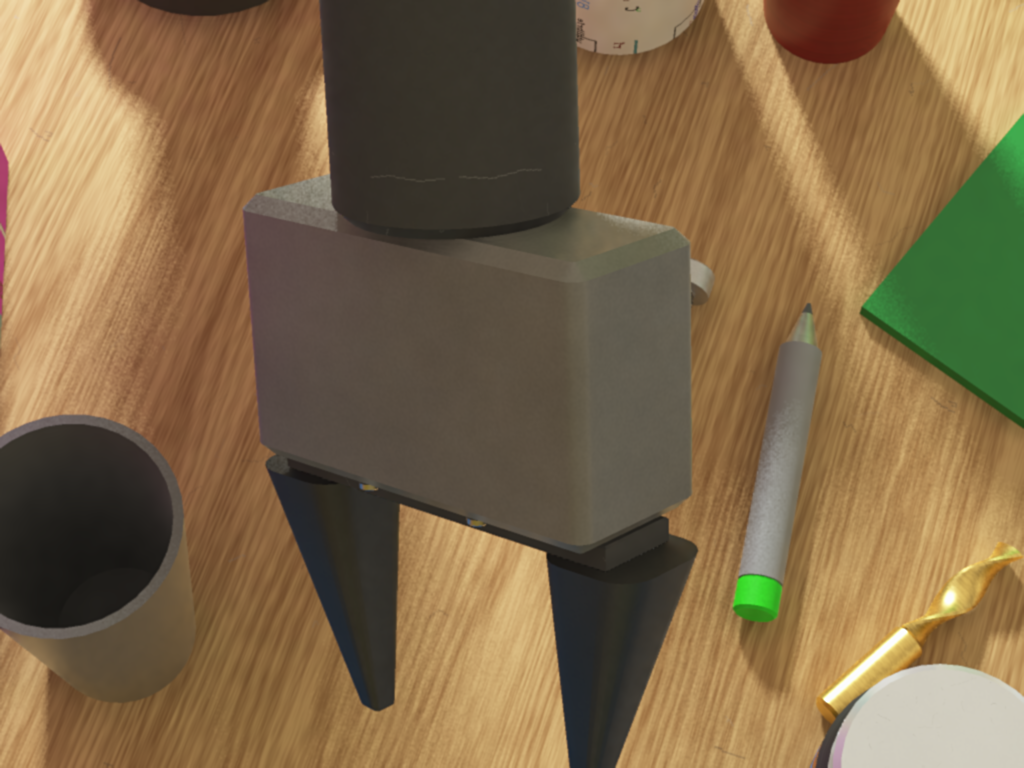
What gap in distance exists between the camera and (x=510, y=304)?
0.448 m

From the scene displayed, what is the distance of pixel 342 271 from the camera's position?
48.1cm

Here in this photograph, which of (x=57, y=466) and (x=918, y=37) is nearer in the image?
(x=57, y=466)

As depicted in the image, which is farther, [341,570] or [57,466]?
[57,466]

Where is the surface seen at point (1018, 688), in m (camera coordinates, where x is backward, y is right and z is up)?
(-0.710, 0.164, -0.099)

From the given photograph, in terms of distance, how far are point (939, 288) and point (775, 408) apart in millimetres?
77

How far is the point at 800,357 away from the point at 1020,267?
89 mm

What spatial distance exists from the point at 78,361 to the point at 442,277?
0.327 m

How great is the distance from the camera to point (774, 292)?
2.518 ft

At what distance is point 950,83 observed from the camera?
802 millimetres

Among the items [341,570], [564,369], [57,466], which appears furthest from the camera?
[57,466]

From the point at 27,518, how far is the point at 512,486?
25.4cm

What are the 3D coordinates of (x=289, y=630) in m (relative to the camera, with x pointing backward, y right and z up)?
(-0.718, -0.073, -0.081)

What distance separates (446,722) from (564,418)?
0.280 metres

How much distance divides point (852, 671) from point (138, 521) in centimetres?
23.2

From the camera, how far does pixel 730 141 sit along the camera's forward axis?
792mm

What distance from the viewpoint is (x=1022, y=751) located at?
0.582 metres

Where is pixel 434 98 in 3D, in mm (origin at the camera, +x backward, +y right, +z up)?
(-445, -16, 58)

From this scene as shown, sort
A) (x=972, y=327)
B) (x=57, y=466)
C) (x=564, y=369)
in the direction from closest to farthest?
(x=564, y=369) → (x=57, y=466) → (x=972, y=327)

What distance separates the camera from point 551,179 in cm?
46.0

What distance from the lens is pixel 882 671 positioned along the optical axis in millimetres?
700

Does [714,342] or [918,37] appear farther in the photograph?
[918,37]

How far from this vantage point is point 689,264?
461 mm
